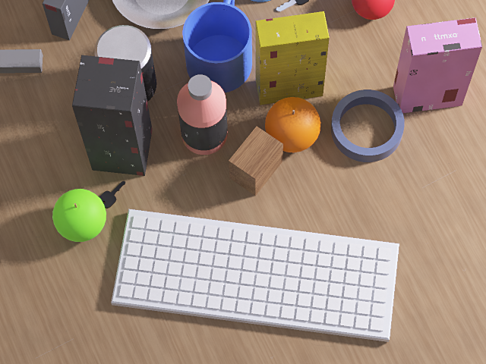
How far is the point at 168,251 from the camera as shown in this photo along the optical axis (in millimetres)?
1671

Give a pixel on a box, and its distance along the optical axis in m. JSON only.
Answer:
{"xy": [437, 64], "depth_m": 1.633}

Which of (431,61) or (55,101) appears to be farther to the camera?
(55,101)

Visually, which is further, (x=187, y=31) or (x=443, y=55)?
(x=187, y=31)

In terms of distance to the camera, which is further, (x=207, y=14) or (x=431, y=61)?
(x=207, y=14)

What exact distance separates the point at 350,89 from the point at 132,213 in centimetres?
34.8

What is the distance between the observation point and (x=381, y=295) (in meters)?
1.646

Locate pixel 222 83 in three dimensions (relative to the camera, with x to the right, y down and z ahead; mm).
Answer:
(-27, -134, 1745)

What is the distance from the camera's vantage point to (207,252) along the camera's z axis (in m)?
1.673

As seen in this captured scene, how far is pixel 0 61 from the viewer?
1.775 meters

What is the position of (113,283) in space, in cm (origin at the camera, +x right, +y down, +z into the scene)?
(-16.8, 13.2, 167.3)

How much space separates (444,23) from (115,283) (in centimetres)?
53.3

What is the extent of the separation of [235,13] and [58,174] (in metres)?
0.322

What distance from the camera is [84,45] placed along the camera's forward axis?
1.804 metres

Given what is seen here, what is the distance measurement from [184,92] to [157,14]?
220 mm

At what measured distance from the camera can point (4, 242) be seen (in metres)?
1.696

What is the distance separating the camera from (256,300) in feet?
5.407

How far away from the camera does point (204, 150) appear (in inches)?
67.94

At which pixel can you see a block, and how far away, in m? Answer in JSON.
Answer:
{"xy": [256, 161], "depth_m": 1.669}
